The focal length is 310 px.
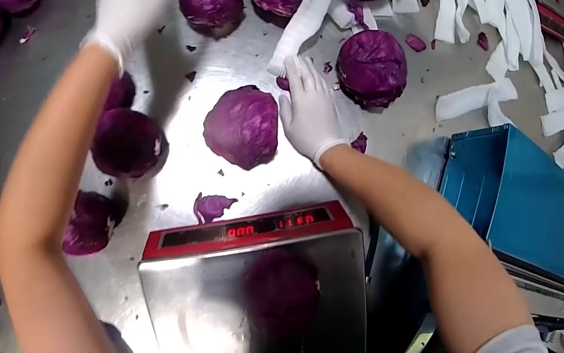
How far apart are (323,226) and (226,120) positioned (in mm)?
188

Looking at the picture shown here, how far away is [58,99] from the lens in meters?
0.20

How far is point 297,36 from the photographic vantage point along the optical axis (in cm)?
43.9

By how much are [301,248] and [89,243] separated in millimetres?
290

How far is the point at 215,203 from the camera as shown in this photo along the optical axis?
0.46 meters

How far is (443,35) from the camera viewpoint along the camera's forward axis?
501 millimetres

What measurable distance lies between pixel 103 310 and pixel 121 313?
39 mm

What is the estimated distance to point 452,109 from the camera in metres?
0.50

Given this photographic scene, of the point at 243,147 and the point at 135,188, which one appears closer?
the point at 243,147

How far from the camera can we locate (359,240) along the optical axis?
0.38 meters

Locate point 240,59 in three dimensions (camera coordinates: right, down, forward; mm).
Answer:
(-64, -191, 472)

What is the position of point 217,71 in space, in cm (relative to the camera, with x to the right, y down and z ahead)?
(-10.0, -17.0, 46.6)

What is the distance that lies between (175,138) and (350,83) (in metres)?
0.29

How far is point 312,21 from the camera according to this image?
424mm

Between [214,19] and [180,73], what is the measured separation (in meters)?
0.11

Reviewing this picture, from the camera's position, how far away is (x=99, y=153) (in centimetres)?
36.2

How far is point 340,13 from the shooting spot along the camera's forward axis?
1.531 ft

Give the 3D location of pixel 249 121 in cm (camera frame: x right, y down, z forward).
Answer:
(-3.9, -6.8, 37.3)

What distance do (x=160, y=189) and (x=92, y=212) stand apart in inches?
4.63
